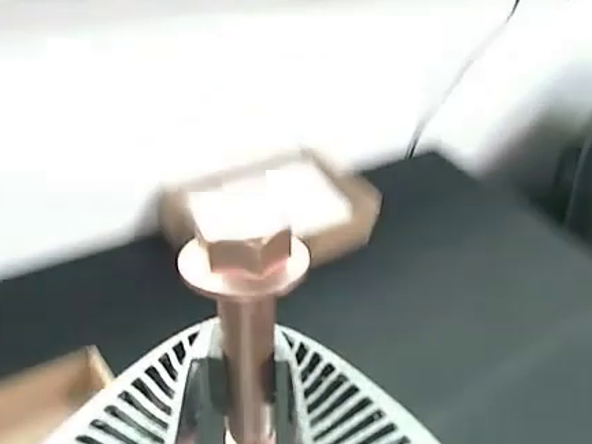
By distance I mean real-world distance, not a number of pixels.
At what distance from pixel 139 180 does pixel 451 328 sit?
0.382m

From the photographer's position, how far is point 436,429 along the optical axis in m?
0.543

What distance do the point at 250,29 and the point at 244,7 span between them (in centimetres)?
2.6

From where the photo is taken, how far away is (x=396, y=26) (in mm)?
796

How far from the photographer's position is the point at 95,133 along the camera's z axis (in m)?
0.636

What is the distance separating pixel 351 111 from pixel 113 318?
41.4 cm

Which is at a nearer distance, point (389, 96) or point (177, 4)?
point (177, 4)

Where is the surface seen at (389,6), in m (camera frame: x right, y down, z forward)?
(0.115, -0.263, 0.770)

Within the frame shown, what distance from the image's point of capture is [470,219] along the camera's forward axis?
879mm

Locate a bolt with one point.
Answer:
(244, 341)

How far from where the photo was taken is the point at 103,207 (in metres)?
0.691

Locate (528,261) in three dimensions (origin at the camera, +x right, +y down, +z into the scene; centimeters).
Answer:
(30.5, 5.1, 80.5)

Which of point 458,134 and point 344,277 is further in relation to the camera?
point 458,134

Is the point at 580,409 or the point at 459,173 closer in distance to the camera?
the point at 580,409

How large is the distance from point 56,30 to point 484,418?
1.702ft

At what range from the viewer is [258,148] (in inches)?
30.53

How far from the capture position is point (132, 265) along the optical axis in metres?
0.698

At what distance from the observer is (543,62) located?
102.1cm
